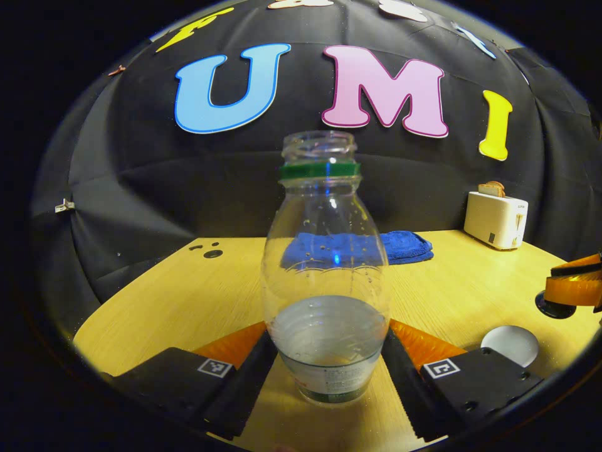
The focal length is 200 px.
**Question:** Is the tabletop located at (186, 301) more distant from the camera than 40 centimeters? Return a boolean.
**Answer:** False

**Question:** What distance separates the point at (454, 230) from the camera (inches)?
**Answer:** 16.7 inches.

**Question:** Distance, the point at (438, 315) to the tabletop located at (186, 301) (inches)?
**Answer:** 13.6 inches.

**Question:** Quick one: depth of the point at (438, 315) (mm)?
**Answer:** 178 millimeters.

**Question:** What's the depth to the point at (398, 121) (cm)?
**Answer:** 31.5 centimeters.

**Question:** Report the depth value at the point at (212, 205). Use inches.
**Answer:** 16.8 inches.

